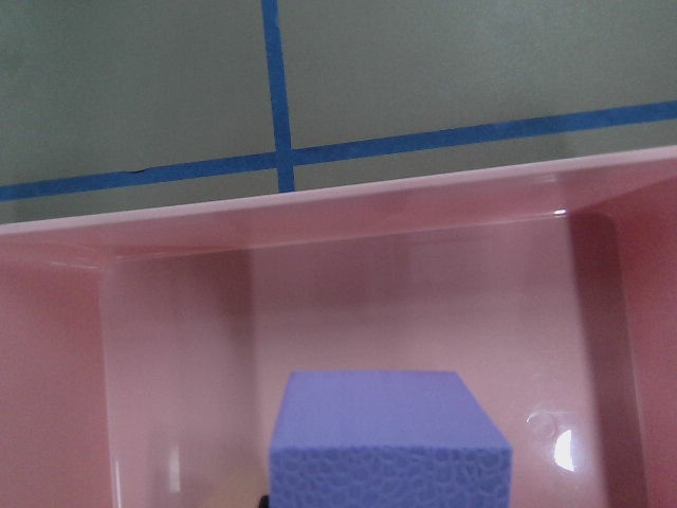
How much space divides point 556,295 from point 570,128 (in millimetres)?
93

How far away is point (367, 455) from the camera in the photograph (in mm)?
124

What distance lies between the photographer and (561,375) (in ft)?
0.86

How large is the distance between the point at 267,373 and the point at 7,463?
5.15 inches

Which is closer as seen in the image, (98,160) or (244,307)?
(244,307)

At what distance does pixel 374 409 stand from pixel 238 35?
0.25m

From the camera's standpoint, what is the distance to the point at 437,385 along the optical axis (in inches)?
6.85

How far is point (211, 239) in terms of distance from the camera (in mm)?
260

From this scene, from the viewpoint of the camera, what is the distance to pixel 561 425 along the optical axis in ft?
0.85

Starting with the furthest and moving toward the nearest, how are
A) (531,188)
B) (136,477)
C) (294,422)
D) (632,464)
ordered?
(136,477), (632,464), (531,188), (294,422)

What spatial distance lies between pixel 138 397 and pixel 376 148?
0.21 m

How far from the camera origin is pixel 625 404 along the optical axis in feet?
0.84

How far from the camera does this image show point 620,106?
26.7 cm

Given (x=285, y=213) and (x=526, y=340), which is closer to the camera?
(x=285, y=213)

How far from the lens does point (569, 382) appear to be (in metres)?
0.26

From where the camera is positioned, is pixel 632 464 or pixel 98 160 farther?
pixel 98 160

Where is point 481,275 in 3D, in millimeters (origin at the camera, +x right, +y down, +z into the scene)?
(79, 13, 270)

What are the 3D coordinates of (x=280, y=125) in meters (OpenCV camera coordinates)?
(-0.035, -0.077, 0.294)

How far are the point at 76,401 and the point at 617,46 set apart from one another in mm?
362

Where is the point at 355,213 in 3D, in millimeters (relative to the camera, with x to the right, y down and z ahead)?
(8, -17, 216)

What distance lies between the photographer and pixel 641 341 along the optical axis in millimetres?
249

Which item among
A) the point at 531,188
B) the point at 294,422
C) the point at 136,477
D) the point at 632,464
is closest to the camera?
the point at 294,422

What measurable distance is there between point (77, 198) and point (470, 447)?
0.28 meters
